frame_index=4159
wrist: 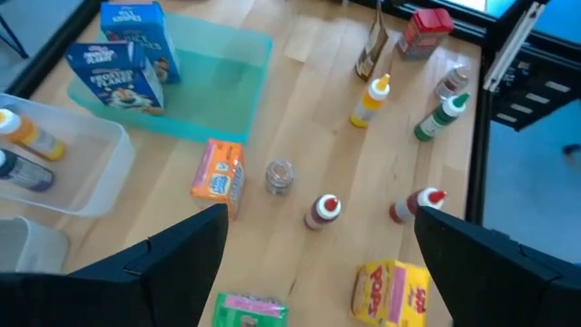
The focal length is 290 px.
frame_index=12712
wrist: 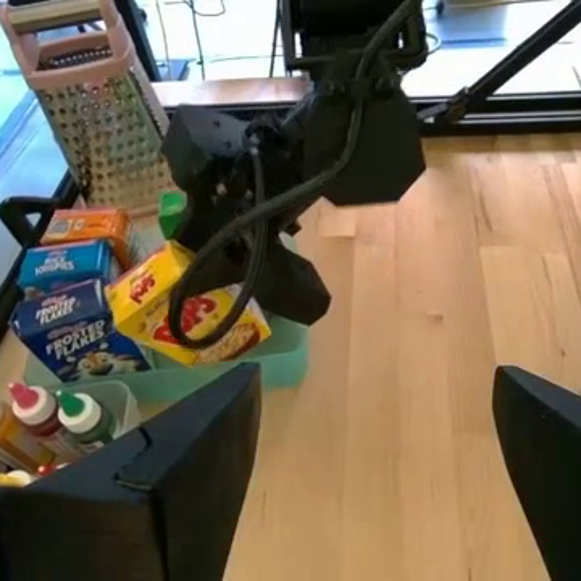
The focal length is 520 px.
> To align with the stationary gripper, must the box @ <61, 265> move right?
yes
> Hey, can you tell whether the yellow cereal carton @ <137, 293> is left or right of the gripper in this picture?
left
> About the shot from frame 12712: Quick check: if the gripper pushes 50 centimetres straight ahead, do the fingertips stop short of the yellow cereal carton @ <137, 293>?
no
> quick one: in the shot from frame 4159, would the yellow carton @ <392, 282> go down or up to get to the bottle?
up
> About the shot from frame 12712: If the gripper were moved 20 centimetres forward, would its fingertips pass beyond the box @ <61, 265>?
no
